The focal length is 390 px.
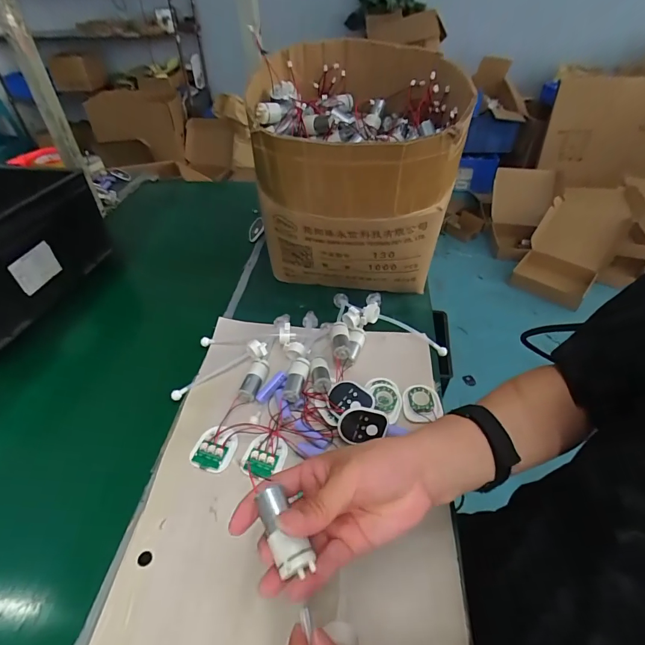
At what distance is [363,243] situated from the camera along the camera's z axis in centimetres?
57.7

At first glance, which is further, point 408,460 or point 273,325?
point 273,325

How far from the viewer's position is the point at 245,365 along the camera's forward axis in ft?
1.90

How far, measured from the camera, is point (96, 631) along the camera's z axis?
0.35 meters

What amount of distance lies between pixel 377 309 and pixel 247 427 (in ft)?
0.89

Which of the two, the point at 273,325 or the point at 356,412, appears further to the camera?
the point at 273,325

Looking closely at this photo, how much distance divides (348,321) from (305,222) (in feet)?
0.56

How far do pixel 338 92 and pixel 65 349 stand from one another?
2.288ft

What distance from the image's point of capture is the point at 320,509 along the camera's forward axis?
0.27 metres

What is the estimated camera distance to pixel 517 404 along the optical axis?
1.269 feet

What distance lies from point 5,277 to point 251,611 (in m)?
0.61

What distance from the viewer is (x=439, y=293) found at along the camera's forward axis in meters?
1.87

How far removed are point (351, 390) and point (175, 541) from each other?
0.831ft

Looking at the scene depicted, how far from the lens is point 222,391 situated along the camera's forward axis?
1.794 ft

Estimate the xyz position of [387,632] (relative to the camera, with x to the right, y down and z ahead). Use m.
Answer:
(0.059, 0.281, 0.353)

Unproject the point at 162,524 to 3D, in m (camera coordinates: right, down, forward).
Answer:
(-0.171, 0.216, 0.416)

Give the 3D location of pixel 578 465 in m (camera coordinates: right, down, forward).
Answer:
(0.209, 0.117, 0.318)

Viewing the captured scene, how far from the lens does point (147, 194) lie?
1.04 meters

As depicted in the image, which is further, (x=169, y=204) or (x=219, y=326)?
(x=169, y=204)

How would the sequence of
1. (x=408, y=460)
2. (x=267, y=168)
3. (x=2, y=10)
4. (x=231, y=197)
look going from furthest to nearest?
(x=231, y=197) → (x=2, y=10) → (x=267, y=168) → (x=408, y=460)

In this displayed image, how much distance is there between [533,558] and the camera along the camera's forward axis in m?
0.38

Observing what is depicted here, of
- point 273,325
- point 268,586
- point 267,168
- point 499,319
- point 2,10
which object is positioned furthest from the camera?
point 499,319

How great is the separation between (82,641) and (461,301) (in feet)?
5.82
